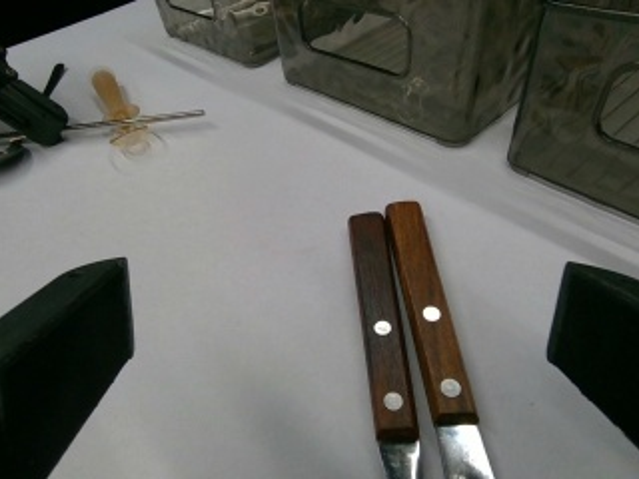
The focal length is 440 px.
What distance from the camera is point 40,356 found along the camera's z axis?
0.061 m

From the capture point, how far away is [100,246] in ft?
0.705

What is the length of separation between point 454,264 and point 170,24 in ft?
1.177

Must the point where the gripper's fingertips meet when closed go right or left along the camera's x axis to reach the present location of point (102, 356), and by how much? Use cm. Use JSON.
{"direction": "left", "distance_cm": 4.3}

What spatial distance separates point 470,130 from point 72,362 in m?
0.211

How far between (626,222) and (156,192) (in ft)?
0.739

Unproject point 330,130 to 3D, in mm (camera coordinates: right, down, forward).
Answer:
(6, -65, 260)

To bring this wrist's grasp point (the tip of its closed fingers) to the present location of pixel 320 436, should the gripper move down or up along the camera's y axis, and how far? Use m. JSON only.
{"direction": "down", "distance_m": 0.056}

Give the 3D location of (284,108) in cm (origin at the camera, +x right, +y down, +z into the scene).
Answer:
(-2.3, -8.6, 28.6)

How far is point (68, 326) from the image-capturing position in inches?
2.68

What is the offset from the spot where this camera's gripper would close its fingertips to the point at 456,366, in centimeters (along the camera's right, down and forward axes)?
(4.1, 3.4, 2.7)

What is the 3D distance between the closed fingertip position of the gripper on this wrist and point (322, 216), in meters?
0.098

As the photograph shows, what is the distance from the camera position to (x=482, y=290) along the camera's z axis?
170 mm

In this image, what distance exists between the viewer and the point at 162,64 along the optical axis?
14.42 inches

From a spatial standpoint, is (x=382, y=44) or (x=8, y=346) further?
(x=382, y=44)

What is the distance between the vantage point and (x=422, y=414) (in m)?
0.139

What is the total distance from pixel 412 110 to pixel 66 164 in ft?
0.719

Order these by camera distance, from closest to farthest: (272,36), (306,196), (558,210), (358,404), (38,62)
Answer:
(358,404) < (558,210) < (306,196) < (272,36) < (38,62)

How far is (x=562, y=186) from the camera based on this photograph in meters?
0.201

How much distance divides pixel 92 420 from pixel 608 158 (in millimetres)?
221

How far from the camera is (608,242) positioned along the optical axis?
0.178m

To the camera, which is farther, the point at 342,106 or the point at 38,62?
the point at 38,62

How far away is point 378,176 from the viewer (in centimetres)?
22.5

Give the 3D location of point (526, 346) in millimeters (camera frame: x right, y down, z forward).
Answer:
(70, 37, 152)

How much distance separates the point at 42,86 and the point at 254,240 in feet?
1.008

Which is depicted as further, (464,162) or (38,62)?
(38,62)

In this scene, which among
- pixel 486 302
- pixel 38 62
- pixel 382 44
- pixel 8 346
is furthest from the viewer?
pixel 38 62
